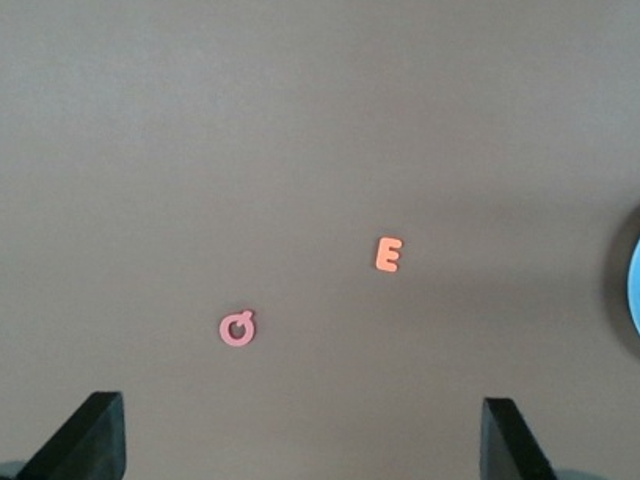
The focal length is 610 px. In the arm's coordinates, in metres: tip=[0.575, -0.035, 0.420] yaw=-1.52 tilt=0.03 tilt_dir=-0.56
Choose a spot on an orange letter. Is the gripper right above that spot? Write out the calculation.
Orange letter: pixel (388, 256)
Going straight down, the gripper lands at: (326, 231)
Error right in the image ≈ 0.059 m
Error up in the image ≈ -0.024 m
Image right, in the arm's axes = (cos(yaw), sin(yaw)) = (cos(-1.52), sin(-1.52)) = (0.051, -0.999)
Image up, in the arm's axes = (-sin(yaw), cos(yaw)) = (0.999, 0.051)
Move = error right · image right + error up · image up = 0.059 · (0.051, -0.999) + (-0.024) · (0.999, 0.051) = (-0.021, -0.060) m
New position = tip + move = (0.575, -0.035) + (-0.021, -0.060) = (0.554, -0.095) m
Length of the move = √((-0.021)² + (-0.060)²) = 0.064 m
Lined up (within 0.02 m)? 0.064 ≥ 0.02, so no
